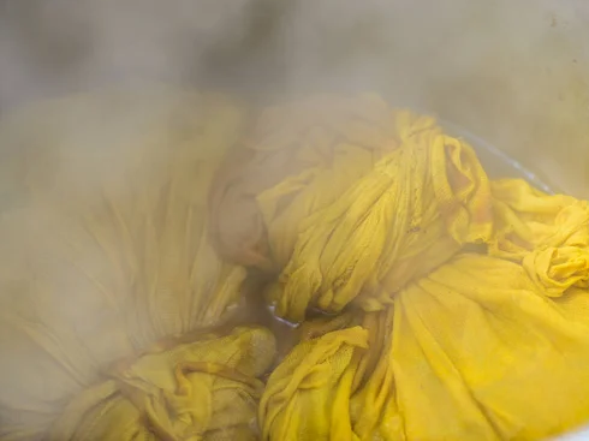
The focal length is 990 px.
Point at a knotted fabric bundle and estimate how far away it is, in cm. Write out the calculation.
Position in the image: (350, 204)
Opposite edges: (213, 216), (489, 190)
Size in pixels = sqrt((489 - 213)**2 + (216 - 190)**2) = 277 px
True size ~ 16.0 cm
Depth = focal length * true size / size in pixels = 990 * 16.0 / 277 = 57.2 cm
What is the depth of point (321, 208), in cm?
56.8
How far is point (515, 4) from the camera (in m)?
0.615
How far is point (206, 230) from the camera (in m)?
0.570
